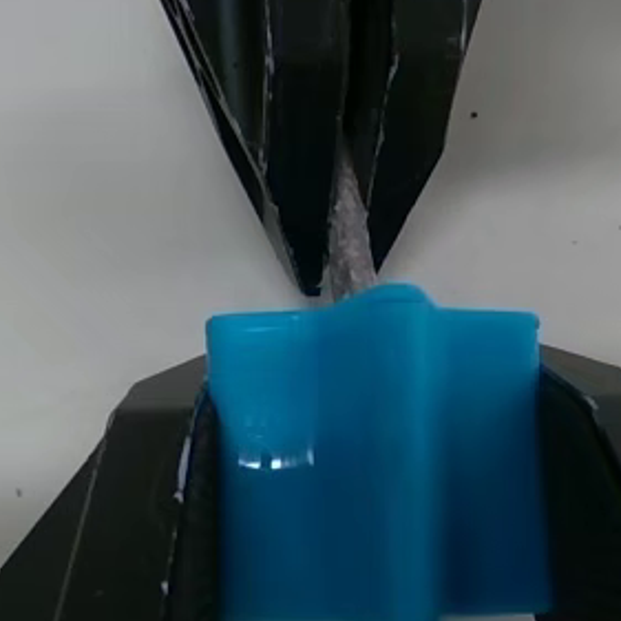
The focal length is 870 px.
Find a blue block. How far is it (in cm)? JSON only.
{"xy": [379, 458], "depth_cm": 7.5}
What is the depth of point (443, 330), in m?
0.080
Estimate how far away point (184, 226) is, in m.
0.108
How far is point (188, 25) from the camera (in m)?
0.085
